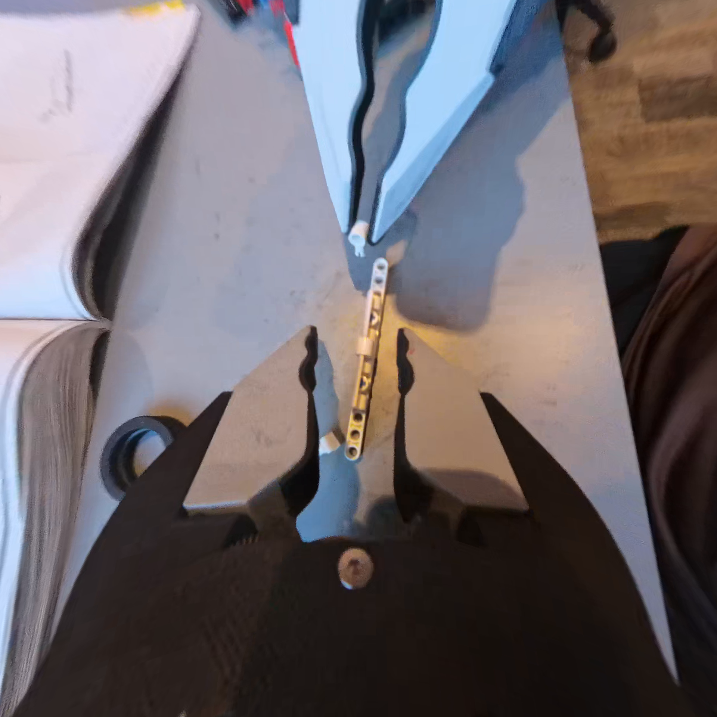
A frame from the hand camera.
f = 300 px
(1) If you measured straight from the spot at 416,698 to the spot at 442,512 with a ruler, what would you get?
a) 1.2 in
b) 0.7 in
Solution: a)
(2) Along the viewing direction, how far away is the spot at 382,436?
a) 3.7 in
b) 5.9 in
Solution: b)
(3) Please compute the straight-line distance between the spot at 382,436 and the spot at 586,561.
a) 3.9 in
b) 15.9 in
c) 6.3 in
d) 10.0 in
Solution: a)
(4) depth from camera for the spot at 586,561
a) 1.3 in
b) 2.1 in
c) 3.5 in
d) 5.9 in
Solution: b)
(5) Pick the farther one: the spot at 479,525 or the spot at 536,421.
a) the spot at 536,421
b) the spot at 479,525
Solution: a)
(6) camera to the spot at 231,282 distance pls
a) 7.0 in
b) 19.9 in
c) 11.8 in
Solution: a)
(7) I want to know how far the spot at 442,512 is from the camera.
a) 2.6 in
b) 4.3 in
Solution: a)
